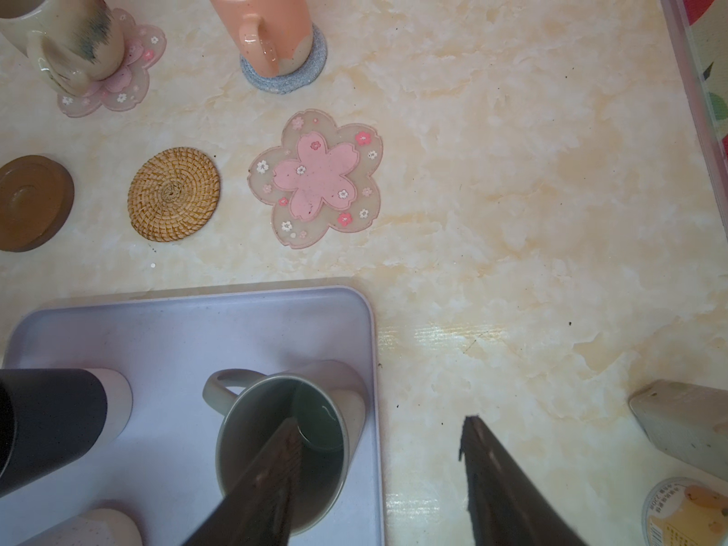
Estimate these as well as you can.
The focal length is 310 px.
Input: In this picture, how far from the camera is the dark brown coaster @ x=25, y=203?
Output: ~377 millimeters
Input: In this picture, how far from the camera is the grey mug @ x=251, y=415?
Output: ~215 millimeters
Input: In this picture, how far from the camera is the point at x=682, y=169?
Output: ~287 millimeters
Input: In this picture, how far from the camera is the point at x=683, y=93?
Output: ~300 millimeters
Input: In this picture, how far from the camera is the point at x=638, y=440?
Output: ~255 millimeters
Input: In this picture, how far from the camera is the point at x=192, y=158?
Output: ~364 millimeters
